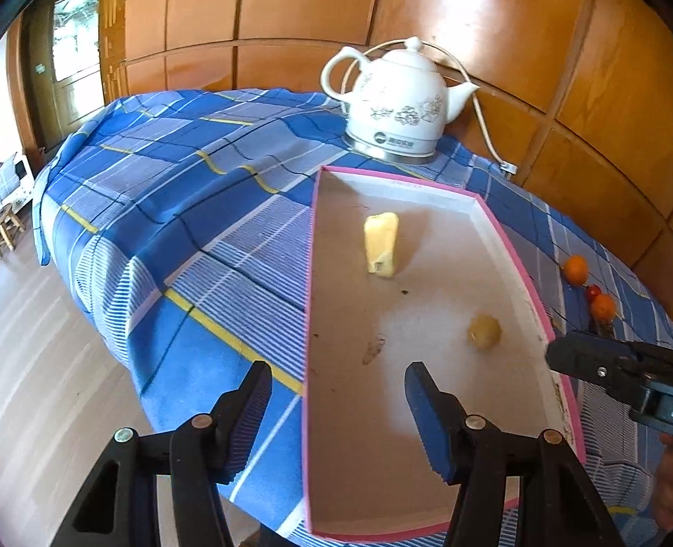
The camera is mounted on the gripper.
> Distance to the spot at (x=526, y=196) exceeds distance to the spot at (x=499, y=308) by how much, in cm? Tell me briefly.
The spot at (x=526, y=196) sits 20.1 centimetres further back.
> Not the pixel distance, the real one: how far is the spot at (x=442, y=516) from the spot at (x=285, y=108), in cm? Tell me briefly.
Roughly 64.9 centimetres.
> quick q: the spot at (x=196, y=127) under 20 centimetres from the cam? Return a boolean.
False
